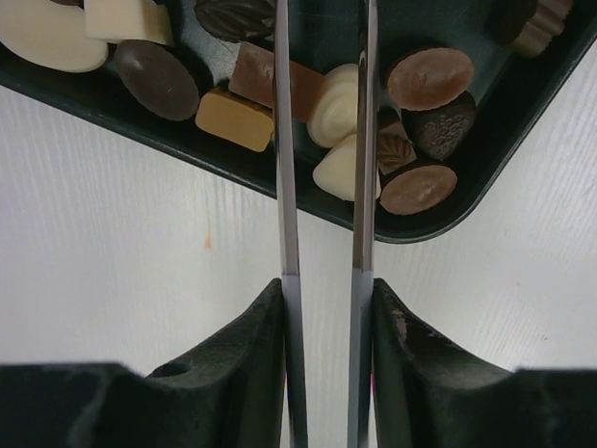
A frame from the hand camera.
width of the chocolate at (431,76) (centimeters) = 2.5
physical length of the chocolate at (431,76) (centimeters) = 3.5
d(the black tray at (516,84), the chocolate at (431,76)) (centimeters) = 4.1
